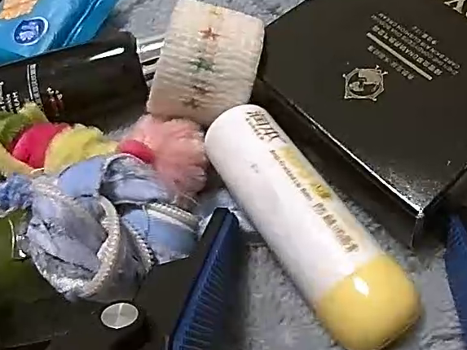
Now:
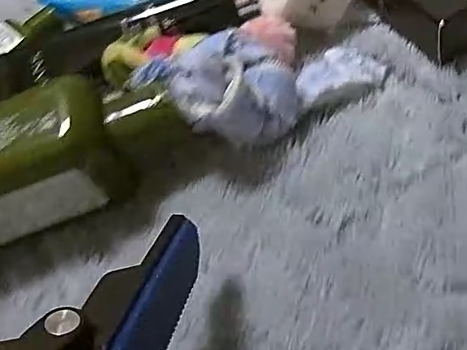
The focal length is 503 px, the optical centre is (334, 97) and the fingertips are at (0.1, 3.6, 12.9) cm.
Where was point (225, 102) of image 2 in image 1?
[97, 273]
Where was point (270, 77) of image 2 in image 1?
[162, 228]
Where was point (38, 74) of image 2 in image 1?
out of view
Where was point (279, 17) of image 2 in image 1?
[186, 127]
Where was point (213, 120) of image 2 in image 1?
[83, 294]
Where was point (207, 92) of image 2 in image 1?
[73, 255]
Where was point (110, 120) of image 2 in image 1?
out of view
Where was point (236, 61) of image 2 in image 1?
[114, 207]
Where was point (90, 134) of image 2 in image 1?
out of view
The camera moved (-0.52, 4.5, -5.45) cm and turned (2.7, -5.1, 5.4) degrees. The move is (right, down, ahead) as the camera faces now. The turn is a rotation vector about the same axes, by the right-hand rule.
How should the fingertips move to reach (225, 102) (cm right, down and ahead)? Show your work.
Match in image 1: (97, 273)
Lens distortion: too large to triangulate
Estimated depth ≈ 14.5 cm
Right of the camera = (x - centre x) × depth / focal length = (225 - 334) × 14.5 / 503 = -3.1 cm
Down from the camera = (y - centre y) × depth / focal length = (102 - 97) × 14.5 / 503 = 0.1 cm
Offset = (right, down, depth) - fingertips = (-3.1, 0.1, 14.5) - (0.1, 3.6, 12.9) = (-3.2, -3.5, 1.6) cm
If I closed now, would that point be between the fingertips? no
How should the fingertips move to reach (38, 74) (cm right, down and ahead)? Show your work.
Match in image 1: out of view, so can't triangulate
Estimated depth ≈ 19.2 cm
Right of the camera ≈ -12.9 cm
Down from the camera ≈ -1.0 cm
Offset = (right, down, depth) - fingertips = (-12.9, -1.0, 19.2) - (0.1, 3.6, 12.9) = (-13.0, -4.6, 6.3) cm
If I closed now, would that point be between the fingertips? no
